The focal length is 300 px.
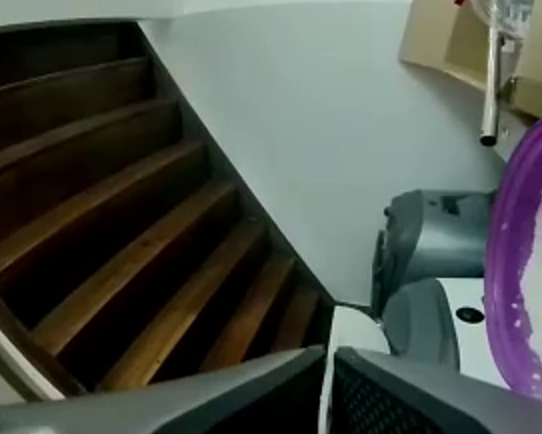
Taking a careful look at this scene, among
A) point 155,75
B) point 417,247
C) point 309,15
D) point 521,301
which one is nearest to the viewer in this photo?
point 521,301

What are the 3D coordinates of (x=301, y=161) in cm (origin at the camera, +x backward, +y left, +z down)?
(-150.9, -14.7, -28.4)

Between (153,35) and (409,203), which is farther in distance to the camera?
(153,35)

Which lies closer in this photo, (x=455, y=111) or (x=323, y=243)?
(x=455, y=111)

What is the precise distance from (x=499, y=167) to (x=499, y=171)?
0.068ft

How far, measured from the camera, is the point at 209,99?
1536 mm

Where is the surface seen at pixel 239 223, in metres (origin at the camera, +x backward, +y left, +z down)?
(-1.720, 0.180, 0.034)

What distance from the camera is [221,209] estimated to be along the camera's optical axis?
1.542 metres

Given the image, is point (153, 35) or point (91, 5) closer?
point (91, 5)

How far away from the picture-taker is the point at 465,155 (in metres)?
1.186

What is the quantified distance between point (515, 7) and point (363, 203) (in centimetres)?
112.0

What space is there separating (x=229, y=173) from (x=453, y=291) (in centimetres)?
131.7

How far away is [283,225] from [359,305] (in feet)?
2.369

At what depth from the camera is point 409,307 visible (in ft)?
1.790

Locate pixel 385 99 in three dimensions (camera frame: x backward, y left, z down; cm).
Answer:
(-123.3, -50.0, -53.7)

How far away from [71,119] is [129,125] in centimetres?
24.7

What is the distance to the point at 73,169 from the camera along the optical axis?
3.567ft

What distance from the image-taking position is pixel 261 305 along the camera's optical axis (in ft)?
4.826

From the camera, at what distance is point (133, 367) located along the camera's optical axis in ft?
3.220

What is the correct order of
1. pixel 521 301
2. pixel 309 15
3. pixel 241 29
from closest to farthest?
pixel 521 301 → pixel 309 15 → pixel 241 29

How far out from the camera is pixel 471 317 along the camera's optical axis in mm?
464

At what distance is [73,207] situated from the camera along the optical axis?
3.385ft

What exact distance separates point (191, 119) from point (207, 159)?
227mm
